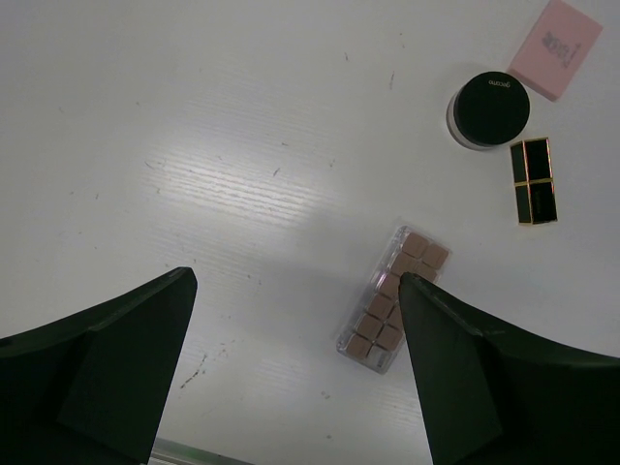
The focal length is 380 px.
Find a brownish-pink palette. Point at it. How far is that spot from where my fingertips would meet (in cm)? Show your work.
Where the fingertips would meet: pixel (294, 278), depth ≈ 14.9 cm
Brownish-pink palette: pixel (371, 339), depth ≈ 34.1 cm
Forward = object depth - fingertip depth = 34.1 - 14.9 = 19.2 cm
Right of the fingertips ≈ 6.1 cm
Down from the fingertips ≈ 7.6 cm
Total distance = √(forward² + right² + down²) = √(19.2² + 6.1² + 7.6²) = 21.5 cm
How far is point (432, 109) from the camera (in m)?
0.34
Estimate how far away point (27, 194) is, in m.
0.35
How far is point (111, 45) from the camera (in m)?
0.34
